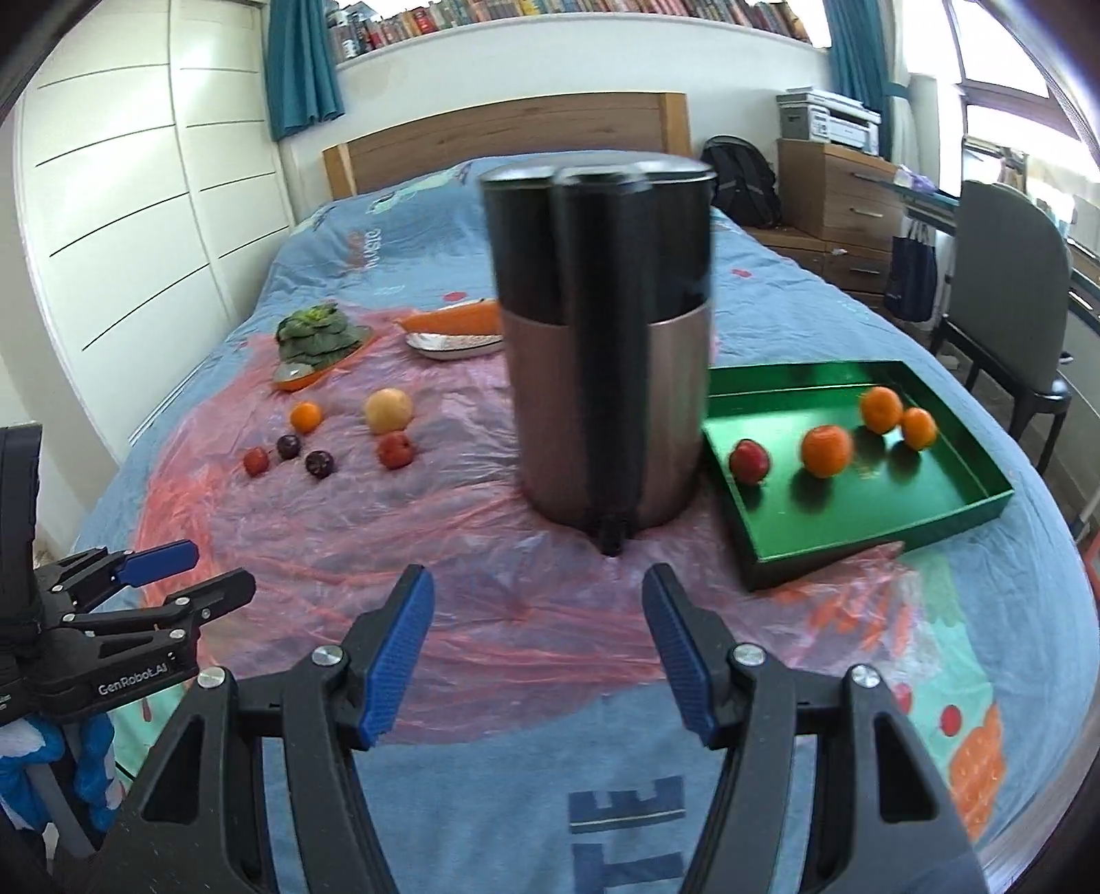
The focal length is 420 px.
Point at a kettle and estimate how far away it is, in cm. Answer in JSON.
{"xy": [601, 252], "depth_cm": 11.9}
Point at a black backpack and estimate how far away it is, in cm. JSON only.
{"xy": [746, 197], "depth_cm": 129.1}
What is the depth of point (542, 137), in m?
1.340
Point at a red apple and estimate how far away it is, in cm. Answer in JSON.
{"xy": [750, 463], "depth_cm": 28.3}
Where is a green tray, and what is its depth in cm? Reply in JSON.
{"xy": [796, 522], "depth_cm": 26.4}
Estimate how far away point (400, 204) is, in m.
1.084
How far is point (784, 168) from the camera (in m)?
1.293
